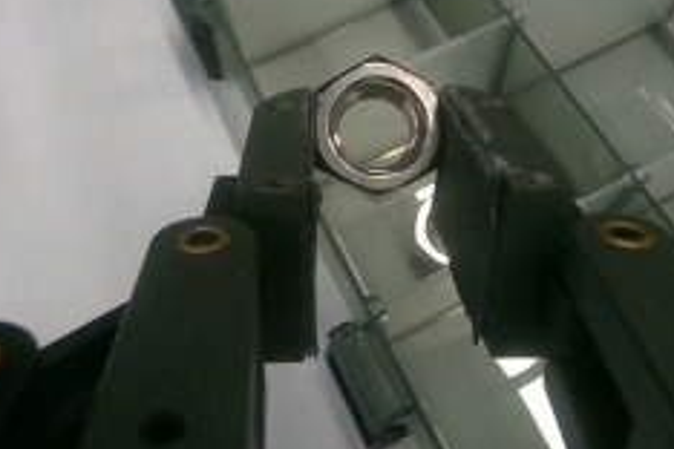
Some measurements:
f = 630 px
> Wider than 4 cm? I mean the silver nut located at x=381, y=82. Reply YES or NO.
NO
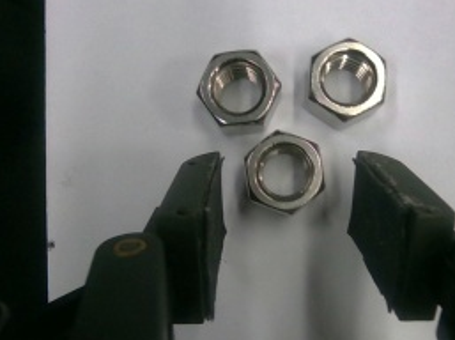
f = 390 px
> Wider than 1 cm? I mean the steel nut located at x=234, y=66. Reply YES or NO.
YES
